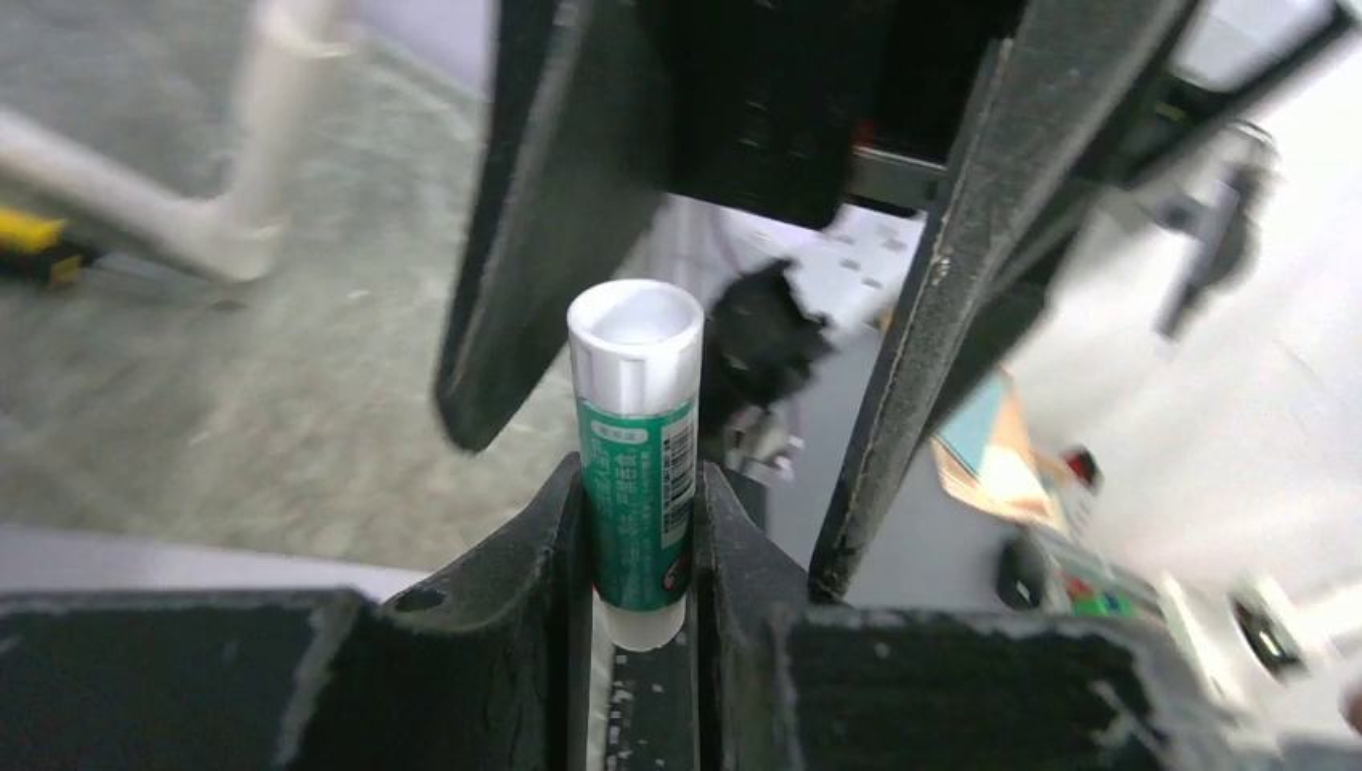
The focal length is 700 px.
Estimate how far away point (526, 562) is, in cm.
8.9
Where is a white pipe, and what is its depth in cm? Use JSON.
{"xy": [214, 236], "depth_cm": 37.0}
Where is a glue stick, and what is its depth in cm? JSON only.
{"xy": [636, 317], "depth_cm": 9.7}
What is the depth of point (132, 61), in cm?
43.6
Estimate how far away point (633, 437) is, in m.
0.102
